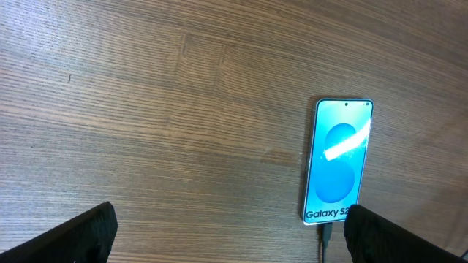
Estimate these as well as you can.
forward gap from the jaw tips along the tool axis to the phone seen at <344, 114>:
16.3 cm
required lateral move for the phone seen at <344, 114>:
Right
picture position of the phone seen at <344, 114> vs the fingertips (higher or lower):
Higher
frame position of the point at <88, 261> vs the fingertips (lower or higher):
Lower
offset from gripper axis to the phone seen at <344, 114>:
Right: 11.7 cm; down: 2.1 cm
